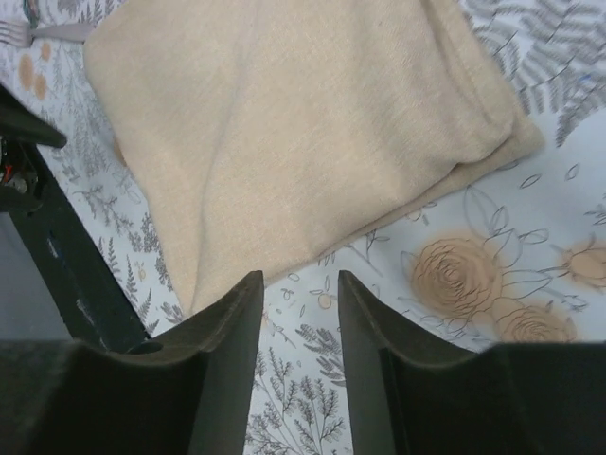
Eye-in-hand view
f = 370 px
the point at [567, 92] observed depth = 15 cm.
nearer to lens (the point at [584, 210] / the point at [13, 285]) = The point at [584, 210].
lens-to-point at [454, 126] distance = 16 cm.
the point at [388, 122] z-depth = 17 cm.
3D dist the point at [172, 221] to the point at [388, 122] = 18 cm.
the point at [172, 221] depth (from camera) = 28 cm.
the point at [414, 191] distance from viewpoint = 17 cm.
